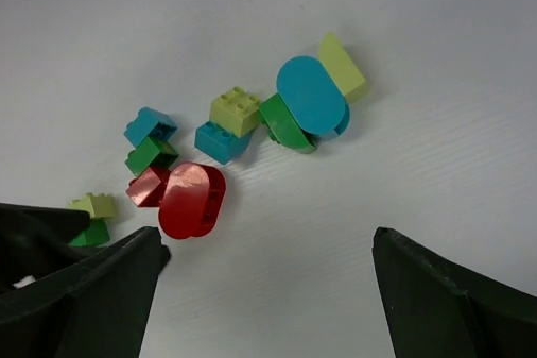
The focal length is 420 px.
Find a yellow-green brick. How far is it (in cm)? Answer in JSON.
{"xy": [234, 111], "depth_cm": 32.2}
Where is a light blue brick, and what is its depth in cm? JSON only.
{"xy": [215, 141], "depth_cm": 32.5}
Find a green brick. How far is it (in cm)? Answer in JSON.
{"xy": [154, 152], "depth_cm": 34.4}
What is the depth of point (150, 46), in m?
0.388
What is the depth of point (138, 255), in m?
0.128
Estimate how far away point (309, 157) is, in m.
0.336
